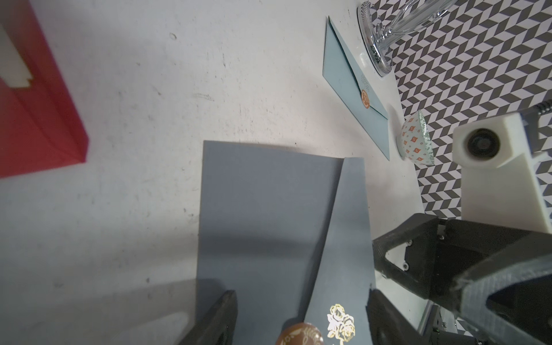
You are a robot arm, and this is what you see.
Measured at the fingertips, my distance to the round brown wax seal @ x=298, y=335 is 2.4 centimeters.
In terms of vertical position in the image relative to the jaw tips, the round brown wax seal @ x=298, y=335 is further down.
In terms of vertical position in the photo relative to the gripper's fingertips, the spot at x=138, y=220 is further up.
